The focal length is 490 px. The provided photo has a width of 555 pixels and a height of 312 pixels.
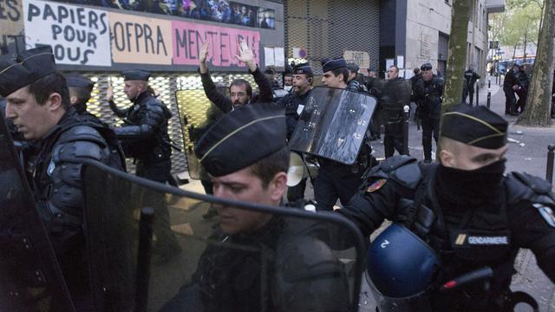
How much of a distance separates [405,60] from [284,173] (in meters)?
17.2

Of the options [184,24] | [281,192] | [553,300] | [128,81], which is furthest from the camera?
[184,24]

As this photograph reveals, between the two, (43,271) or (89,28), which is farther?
(89,28)

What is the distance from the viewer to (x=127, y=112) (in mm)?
5660

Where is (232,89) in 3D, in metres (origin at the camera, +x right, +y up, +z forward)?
(-0.46, 0.68, 5.03)

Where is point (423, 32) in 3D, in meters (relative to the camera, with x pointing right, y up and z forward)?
(5.94, 5.03, 19.83)

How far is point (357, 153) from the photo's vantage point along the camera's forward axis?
3.82 meters

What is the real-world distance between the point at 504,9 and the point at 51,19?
41.0 m

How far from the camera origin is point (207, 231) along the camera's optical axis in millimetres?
1012

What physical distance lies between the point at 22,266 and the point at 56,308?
0.17m

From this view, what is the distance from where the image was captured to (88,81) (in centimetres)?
421

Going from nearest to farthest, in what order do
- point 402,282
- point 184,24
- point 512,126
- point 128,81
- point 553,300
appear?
point 402,282 → point 553,300 → point 128,81 → point 184,24 → point 512,126

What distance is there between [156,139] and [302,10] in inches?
417

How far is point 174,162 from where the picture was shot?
27.5ft

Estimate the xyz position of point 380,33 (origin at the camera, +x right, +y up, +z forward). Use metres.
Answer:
(3.78, 4.52, 17.94)

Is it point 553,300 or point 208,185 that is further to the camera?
point 208,185

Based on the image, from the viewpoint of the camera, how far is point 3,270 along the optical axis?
1587 millimetres

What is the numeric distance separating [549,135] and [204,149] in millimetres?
12995

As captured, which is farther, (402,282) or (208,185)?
(208,185)

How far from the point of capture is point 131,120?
15.7ft

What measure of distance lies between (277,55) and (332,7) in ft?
19.4

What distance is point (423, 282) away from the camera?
1824 millimetres

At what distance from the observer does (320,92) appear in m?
4.18
